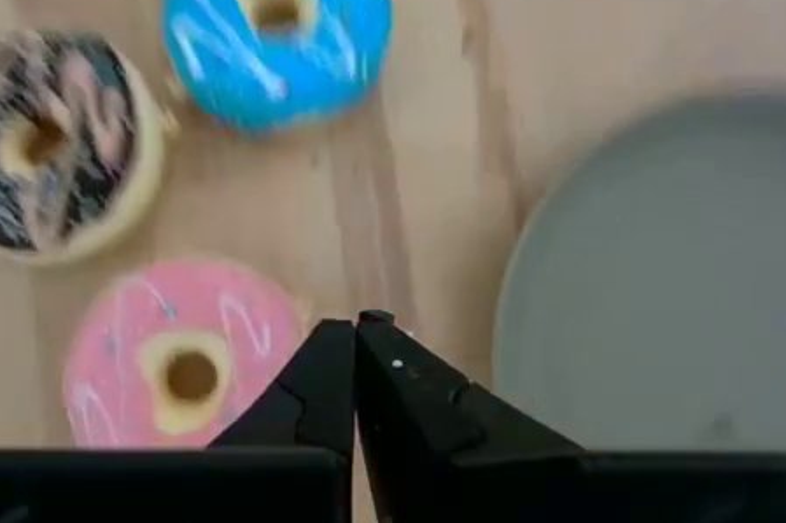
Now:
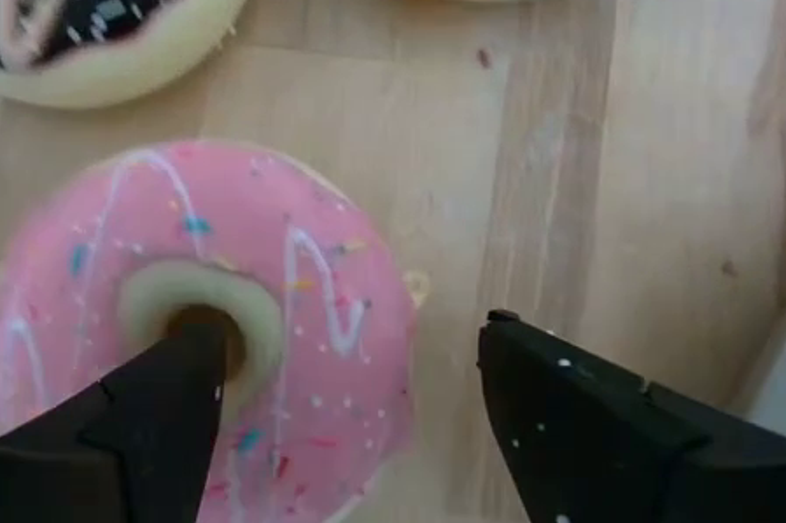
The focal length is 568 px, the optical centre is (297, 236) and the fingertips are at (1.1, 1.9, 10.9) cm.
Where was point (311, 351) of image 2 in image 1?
[247, 359]
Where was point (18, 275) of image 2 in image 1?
[78, 364]
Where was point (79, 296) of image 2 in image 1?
[117, 366]
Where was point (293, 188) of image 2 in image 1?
[218, 274]
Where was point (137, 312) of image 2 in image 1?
[150, 367]
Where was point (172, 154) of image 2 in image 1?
[145, 274]
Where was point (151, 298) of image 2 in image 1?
[156, 358]
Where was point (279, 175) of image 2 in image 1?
[208, 269]
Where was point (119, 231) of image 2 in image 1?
[129, 326]
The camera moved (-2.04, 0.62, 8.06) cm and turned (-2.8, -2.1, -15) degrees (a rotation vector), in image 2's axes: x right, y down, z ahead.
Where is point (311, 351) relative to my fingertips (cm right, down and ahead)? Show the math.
In image 1: (247, 359)
Lens distortion: small
Without the rotation = (247, 359) rotated by (2.8, 2.1, 15) degrees = (242, 316)
Parallax in x = 242 − 311 = -69 px
Pixels from centre = 242 − 297 = -55 px
Depth = (focal length × move right − pixels from centre × move ahead) / parallax = (568 × (-2.04) − (-55) × 8.06) / (-69) = (-1158.72 − (-443.3)) / (-69) = -715.42 / (-69) = 10.4 cm
Right of the camera = (x − centre x) × depth / focal length = (311 − 297) × 10.4 / 568 = 0.3 cm
Down from the camera = (y − centre y) × depth / focal length = (351 − 236) × 10.4 / 568 = 2.1 cm
From the fingertips = (right, down, depth) − fingertips = (0.3, 2.1, 10.4) − (1.1, 1.9, 10.9) = (-0.8, 0.2, -0.5) cm
If I closed now, would that point be between the fingertips? yes
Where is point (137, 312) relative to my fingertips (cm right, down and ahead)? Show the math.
In image 1: (150, 367)
Lens distortion: small
Without the rotation = (150, 367) rotated by (2.8, 2.1, 15) degrees = (148, 298)
Parallax in y = 298 − 312 = -14 px
Pixels from centre = 298 − 236 = 62 px
Depth = (focal length × move down − pixels from centre × move ahead) / parallax = (568 × 0.62 − 62 × 8.06) / (-14) = (352.16 − 499.72) / (-14) = -147.56 / (-14) = 10.5 cm
Right of the camera = (x − centre x) × depth / focal length = (137 − 297) × 10.5 / 568 = -3.0 cm
Down from the camera = (y − centre y) × depth / focal length = (312 − 236) × 10.5 / 568 = 1.4 cm
From the fingertips = (right, down, depth) − fingertips = (-3.0, 1.4, 10.5) − (1.1, 1.9, 10.9) = (-4.1, -0.5, -0.4) cm
If I closed now, would that point be between the fingertips? maybe
